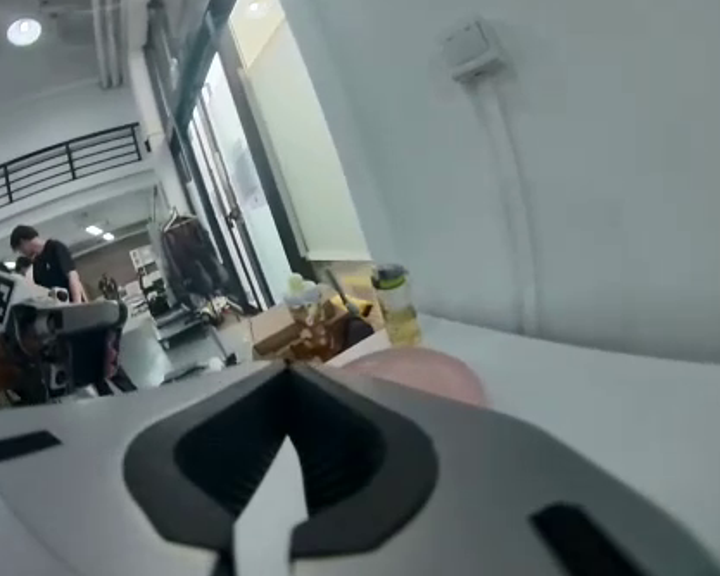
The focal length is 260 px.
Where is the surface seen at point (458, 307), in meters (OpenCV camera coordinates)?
(0.228, 0.049, 0.623)

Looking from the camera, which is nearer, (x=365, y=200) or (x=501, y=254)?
(x=501, y=254)

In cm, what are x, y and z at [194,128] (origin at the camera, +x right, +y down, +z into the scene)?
(-170.9, -166.4, 202.8)

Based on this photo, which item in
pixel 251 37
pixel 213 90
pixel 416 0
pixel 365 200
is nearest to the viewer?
pixel 416 0

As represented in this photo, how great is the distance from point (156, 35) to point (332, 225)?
3843mm

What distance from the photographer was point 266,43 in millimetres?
975

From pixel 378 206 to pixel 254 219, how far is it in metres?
1.62

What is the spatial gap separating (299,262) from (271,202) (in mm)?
446

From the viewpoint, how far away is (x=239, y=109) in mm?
1265

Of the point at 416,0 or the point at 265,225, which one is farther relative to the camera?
the point at 265,225

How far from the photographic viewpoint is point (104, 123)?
235.5 cm

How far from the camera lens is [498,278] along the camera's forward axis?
527 mm

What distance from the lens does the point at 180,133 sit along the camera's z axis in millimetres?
2196

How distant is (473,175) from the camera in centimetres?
45.7

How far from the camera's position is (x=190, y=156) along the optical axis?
7.630 ft

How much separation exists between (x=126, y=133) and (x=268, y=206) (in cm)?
404.7

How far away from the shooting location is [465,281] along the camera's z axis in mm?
581
